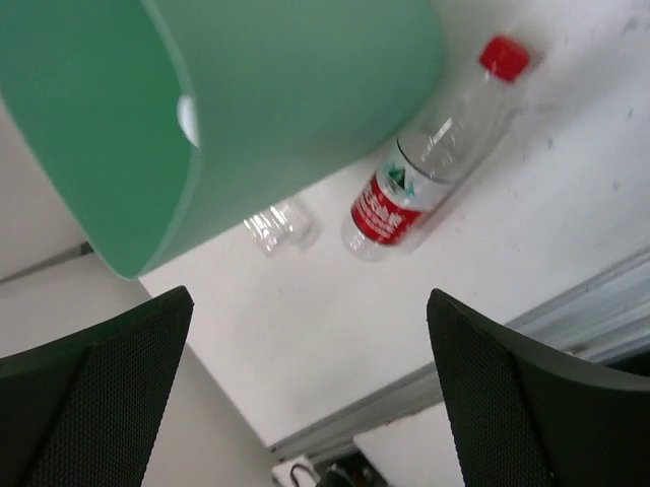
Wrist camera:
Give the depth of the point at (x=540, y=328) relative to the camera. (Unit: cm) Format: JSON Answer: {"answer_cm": 37.5}
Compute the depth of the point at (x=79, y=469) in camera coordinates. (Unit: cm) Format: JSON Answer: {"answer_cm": 8.4}
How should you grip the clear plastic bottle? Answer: Gently around its body, without crushing it.
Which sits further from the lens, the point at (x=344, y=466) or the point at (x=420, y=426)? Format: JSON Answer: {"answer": "point at (x=344, y=466)"}
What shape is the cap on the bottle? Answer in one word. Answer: Round
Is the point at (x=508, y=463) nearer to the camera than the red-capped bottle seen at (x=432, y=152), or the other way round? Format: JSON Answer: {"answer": "point at (x=508, y=463)"}
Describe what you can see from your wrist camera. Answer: A clear plastic bottle with a red cap and a red and white label lies on a white surface. A large, pale green, hollow object fills the upper left, with part of another clear plastic item showing beneath its edge. Two dark gripper fingers reach in from the bottom corners, and a metallic-looking rail runs along the edge of the surface.
